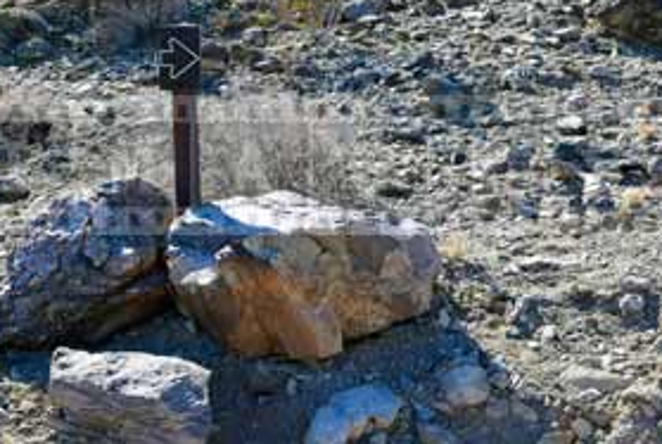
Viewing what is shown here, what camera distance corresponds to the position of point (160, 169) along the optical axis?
20.0 ft

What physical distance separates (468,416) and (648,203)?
5.85 ft

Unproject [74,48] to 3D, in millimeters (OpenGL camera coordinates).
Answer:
(-1841, 1247, -8489)

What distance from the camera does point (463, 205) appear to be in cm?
583

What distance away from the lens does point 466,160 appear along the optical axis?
637 centimetres

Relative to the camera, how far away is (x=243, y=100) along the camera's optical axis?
22.4ft

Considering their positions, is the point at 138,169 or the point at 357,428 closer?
the point at 357,428

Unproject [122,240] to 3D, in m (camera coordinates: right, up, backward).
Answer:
(-0.85, -0.08, -4.87)

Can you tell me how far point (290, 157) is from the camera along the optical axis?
18.9 ft

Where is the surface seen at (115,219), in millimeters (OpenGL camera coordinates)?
(-888, 8, -4901)

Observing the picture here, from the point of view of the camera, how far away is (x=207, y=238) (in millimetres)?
4715

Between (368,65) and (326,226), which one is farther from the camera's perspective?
(368,65)

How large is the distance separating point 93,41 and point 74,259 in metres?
4.07

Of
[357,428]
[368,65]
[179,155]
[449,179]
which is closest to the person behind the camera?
[357,428]

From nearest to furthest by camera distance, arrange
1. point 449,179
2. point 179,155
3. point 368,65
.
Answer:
point 179,155
point 449,179
point 368,65

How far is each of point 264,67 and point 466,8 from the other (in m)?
1.84

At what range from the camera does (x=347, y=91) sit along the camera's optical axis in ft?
24.2

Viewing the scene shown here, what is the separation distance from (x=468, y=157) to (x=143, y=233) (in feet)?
6.93

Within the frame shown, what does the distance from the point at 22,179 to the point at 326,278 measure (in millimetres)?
2473

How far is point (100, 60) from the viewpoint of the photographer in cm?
820

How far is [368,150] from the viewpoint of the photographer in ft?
21.3

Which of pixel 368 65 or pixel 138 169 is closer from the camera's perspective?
pixel 138 169

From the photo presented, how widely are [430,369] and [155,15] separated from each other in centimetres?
484
